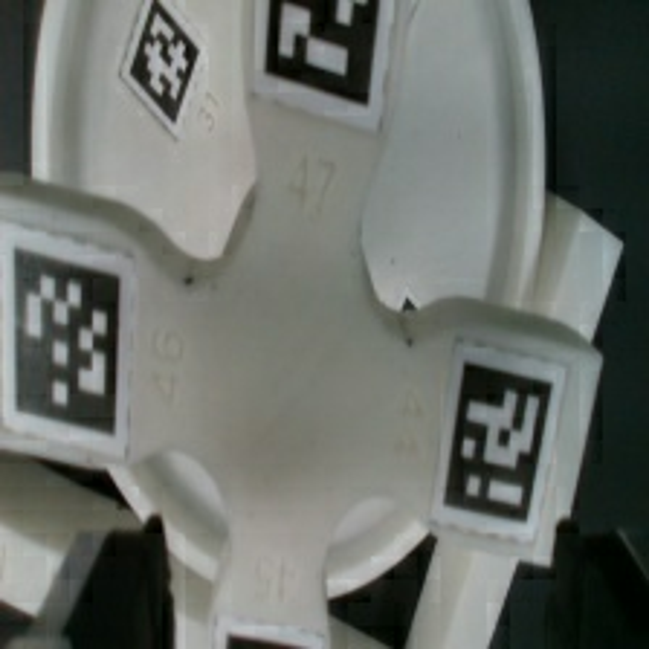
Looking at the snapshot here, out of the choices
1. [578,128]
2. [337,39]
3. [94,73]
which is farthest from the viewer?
[578,128]

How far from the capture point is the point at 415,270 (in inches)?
8.05

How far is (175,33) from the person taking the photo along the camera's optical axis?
18.1cm

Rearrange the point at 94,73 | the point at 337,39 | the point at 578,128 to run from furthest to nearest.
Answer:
the point at 578,128
the point at 94,73
the point at 337,39

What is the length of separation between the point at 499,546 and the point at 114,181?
0.539 ft

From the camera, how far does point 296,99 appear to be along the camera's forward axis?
0.282 ft

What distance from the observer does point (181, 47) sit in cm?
18.2

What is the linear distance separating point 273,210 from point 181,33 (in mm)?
115

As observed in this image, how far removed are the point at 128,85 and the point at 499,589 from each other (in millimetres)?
200

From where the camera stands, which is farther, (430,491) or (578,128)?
(578,128)

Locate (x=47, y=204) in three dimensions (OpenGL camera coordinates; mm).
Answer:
(-54, 12, -88)

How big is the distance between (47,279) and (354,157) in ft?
0.200

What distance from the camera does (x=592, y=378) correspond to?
99 millimetres

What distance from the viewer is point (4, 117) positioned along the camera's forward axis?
0.187m

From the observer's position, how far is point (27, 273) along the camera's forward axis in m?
0.089

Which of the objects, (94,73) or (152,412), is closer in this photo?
(152,412)

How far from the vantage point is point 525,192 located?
0.630ft

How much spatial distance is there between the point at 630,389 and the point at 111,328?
23.5 centimetres

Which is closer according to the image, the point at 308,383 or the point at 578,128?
the point at 308,383

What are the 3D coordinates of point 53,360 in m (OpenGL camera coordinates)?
(-0.055, -0.005, -0.092)

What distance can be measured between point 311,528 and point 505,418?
0.146ft

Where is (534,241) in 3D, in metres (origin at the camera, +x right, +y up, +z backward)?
(0.086, 0.018, -0.192)

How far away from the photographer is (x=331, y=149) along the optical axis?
88 mm
